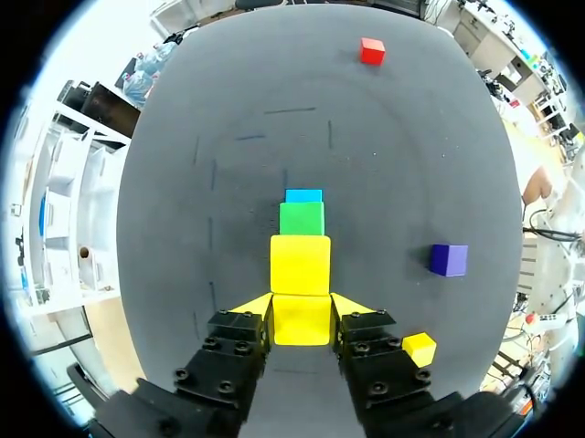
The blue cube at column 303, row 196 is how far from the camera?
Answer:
~0.156 metres
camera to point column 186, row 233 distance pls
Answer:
~0.197 metres
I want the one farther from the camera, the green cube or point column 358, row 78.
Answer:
point column 358, row 78
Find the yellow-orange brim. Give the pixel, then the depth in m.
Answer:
I'd need a view that shows the yellow-orange brim, and this one doesn't.
